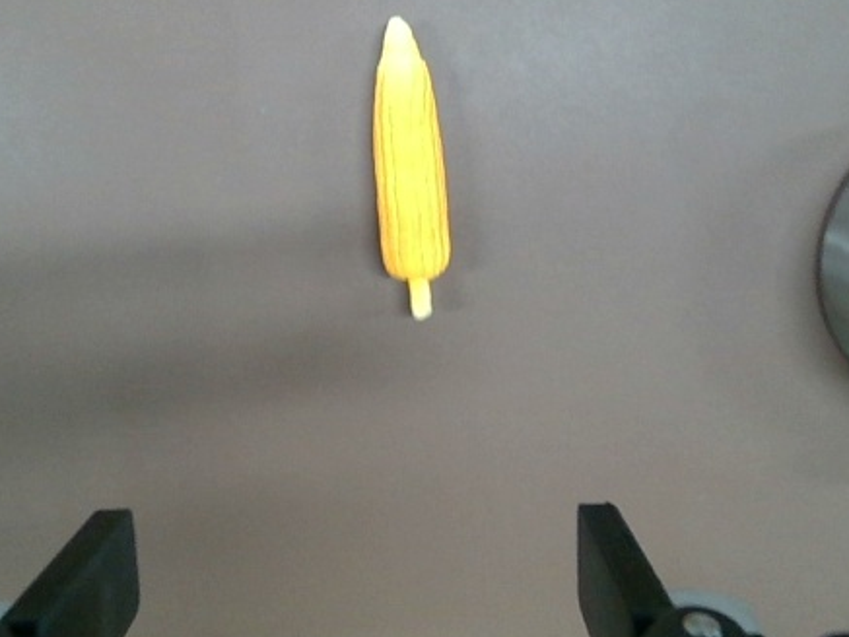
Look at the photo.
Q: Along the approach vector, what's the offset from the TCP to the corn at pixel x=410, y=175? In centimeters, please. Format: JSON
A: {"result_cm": 36}
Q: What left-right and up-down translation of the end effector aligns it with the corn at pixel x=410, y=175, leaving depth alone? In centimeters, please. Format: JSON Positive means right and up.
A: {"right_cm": 2, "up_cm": 6}
